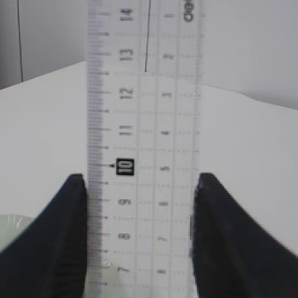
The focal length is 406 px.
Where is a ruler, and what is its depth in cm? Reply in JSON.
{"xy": [143, 115], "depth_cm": 10.8}
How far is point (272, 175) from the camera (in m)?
0.564
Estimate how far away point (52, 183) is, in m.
0.527
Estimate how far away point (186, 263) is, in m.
0.114
